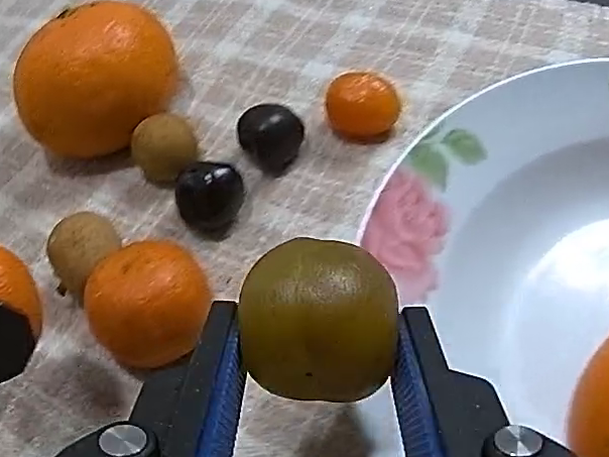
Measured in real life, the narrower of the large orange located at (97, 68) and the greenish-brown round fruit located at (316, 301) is the greenish-brown round fruit.
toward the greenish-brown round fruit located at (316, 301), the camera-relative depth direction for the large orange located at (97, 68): closer
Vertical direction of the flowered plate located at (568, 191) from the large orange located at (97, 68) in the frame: down
